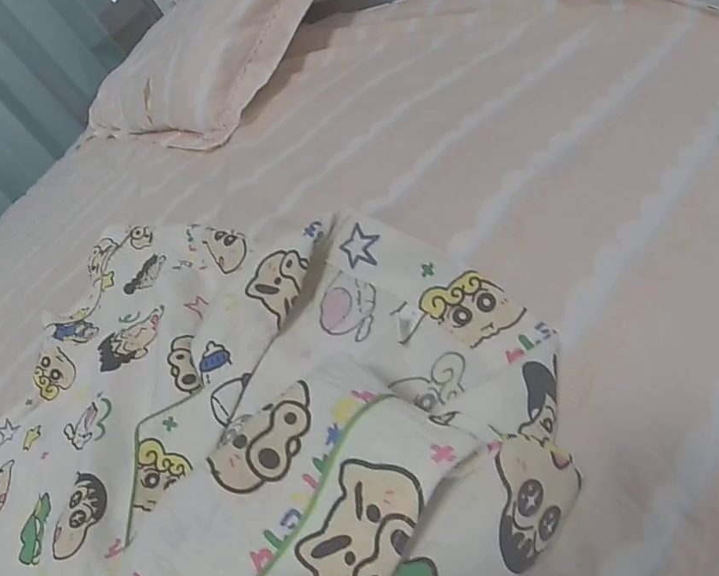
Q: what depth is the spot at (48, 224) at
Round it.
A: Seen from the camera, the spot at (48, 224) lies at a depth of 26 inches.
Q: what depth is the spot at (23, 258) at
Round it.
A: Seen from the camera, the spot at (23, 258) lies at a depth of 24 inches.
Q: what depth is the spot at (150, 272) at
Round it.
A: Seen from the camera, the spot at (150, 272) lies at a depth of 14 inches.
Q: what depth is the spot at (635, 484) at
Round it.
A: Seen from the camera, the spot at (635, 484) lies at a depth of 6 inches.
